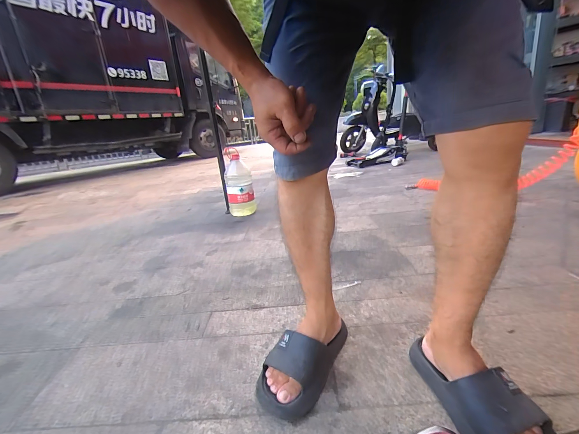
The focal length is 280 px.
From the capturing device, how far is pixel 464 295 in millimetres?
453

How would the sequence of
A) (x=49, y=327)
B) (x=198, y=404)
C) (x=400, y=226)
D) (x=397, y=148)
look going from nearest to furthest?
(x=198, y=404)
(x=49, y=327)
(x=400, y=226)
(x=397, y=148)

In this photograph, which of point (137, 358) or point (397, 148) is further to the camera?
point (397, 148)

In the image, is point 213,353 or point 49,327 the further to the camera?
point 49,327

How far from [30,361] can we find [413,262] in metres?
1.027

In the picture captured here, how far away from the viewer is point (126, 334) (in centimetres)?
70.1

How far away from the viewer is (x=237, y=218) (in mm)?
1579

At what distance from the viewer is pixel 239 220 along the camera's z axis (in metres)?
1.551

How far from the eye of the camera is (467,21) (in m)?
0.355

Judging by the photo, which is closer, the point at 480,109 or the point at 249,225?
the point at 480,109

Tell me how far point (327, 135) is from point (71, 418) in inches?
26.00

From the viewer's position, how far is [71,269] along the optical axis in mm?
1069

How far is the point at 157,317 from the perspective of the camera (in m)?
0.756

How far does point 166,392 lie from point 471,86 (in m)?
0.698

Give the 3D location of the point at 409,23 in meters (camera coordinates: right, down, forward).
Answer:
(0.173, -0.279, 0.411)

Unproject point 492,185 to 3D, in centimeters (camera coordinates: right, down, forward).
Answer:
(27.1, -4.2, 38.0)

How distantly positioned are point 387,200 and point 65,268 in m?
1.480

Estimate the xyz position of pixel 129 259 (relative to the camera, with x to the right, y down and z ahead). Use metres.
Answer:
(-0.630, 0.169, 1.124)

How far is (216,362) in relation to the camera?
597mm

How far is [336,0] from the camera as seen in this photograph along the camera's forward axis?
428 mm

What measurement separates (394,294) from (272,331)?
33.9 cm

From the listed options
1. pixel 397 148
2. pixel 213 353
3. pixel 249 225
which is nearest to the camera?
pixel 213 353

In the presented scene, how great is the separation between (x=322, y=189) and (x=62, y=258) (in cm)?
122.8
